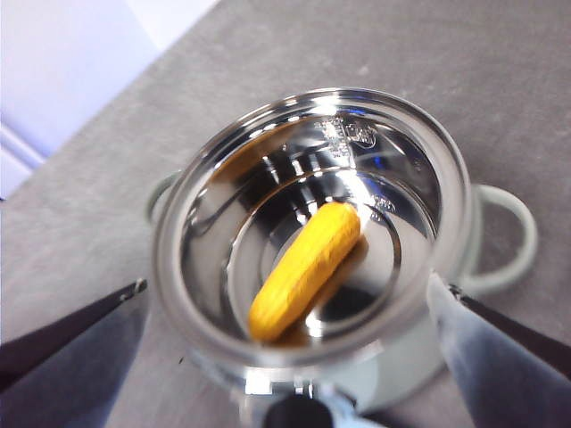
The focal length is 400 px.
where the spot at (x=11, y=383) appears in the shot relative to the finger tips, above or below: Below
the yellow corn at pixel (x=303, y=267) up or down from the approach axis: Down
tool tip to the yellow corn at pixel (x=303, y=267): 0.189 metres
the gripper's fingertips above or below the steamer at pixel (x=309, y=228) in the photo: Below
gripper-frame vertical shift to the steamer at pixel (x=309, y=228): 0.063 metres down
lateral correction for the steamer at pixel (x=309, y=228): Right
